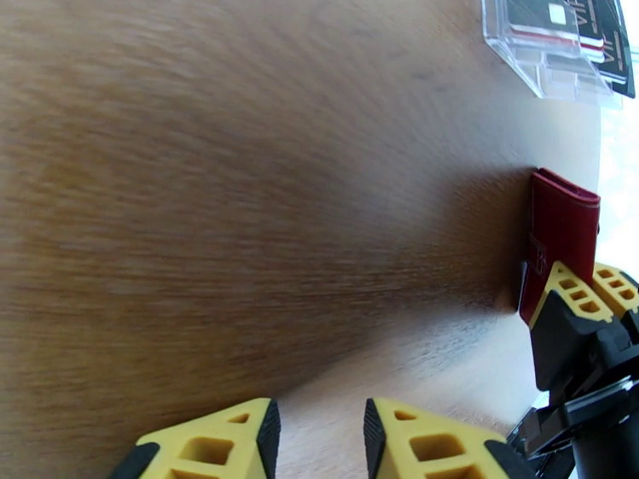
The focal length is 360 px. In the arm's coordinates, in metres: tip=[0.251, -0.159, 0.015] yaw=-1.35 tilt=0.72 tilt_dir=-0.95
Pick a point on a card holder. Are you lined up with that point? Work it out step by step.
Card holder: pixel (558, 233)
Going straight down, the gripper lands at: (311, 387)
Offset right in the picture ≈ 0.158 m
Offset up in the picture ≈ 0.028 m
Picture right, in the arm's axes = (cos(yaw), sin(yaw)) = (cos(-1.35), sin(-1.35)) = (0.219, -0.976)
Picture up, in the arm's axes = (-sin(yaw), cos(yaw)) = (0.976, 0.219)
Move = offset right * picture right + offset up * picture up = 0.158 * (0.219, -0.976) + 0.028 * (0.976, 0.219) = (0.062, -0.148) m
Goal = tip + move = (0.251, -0.159) + (0.062, -0.148) = (0.313, -0.307) m
Length of the move = sqrt(0.062^2 + (-0.148)^2) = 0.160 m
Lined up (within 0.02 m)? 0.160 >= 0.02, so no
